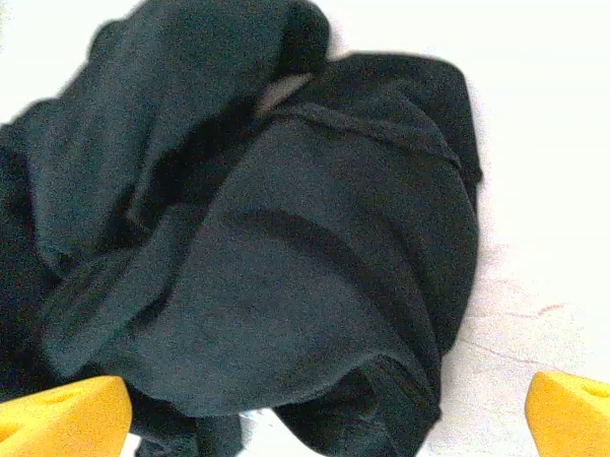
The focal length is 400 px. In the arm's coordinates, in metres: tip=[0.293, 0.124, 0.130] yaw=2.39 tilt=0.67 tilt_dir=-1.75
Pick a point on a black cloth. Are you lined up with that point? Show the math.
Black cloth: at (221, 258)
Going straight down, the gripper lands at: (404, 344)
Error right in the image ≈ -0.065 m
Error up in the image ≈ 0.038 m
Image right, in the arm's axes = (cos(yaw), sin(yaw)) = (cos(2.39), sin(2.39)) = (-0.731, 0.683)
Image up, in the arm's axes = (-sin(yaw), cos(yaw)) = (-0.683, -0.731)
Move = error right × image right + error up × image up = -0.065 × (-0.731, 0.683) + 0.038 × (-0.683, -0.731) = (0.022, -0.072) m
New position = tip + move = (0.293, 0.124) + (0.022, -0.072) = (0.315, 0.052) m
Distance to move = √(0.022² + (-0.072)²) = 0.075 m
Lined up (within 0.02 m)? 0.075 ≥ 0.02, so no
